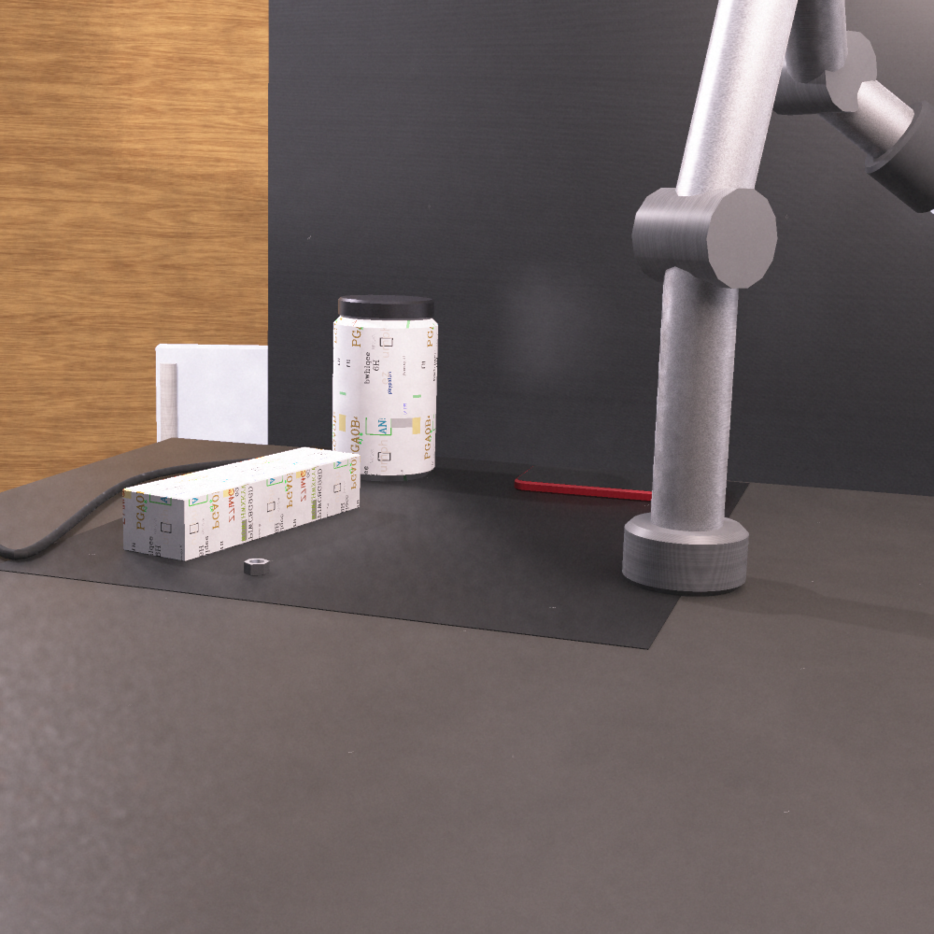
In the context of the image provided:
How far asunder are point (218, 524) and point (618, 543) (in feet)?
0.843

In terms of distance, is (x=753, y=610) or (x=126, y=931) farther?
(x=753, y=610)

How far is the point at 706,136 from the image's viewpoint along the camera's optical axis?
751 mm

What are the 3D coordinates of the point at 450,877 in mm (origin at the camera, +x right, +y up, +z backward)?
(-5, -132, -443)

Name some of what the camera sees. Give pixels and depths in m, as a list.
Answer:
- box (238,502): 0.855 m
- phone (587,483): 1.047 m

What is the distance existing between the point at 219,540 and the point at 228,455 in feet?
1.095

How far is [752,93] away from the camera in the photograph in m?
0.746

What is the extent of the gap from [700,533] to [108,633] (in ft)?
1.068

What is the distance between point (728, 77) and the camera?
74.7 centimetres

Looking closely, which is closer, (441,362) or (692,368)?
(692,368)

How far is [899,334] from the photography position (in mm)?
1296

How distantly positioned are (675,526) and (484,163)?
68.8 cm

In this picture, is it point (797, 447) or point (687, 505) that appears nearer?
point (687, 505)

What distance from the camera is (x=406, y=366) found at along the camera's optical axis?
1.055m

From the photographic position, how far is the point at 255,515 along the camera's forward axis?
87.1 centimetres

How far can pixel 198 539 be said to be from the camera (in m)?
0.825

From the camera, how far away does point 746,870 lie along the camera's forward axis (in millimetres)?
454

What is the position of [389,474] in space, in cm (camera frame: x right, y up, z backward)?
(-6.0, -0.5, -106.7)
